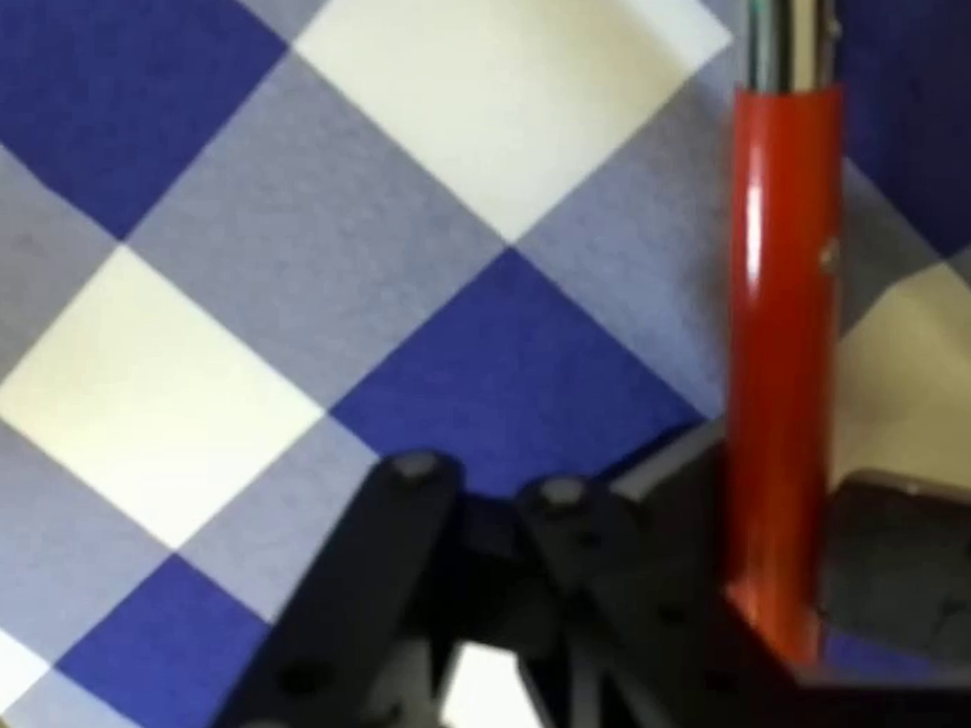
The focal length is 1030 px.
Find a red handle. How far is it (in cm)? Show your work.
Position in the image: (785, 124)
Endpoints: (731, 371), (830, 374)
Span in pixels = √((830 - 731)² + (374 - 371)²) = 99 px
Actual span ≈ 1.2 cm
Distance = focal length × actual span / span in pixels = 1030 × 1.2 / 99 = 12.5 cm
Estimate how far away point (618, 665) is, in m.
0.101
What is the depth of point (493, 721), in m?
0.098
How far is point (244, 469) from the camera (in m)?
0.180
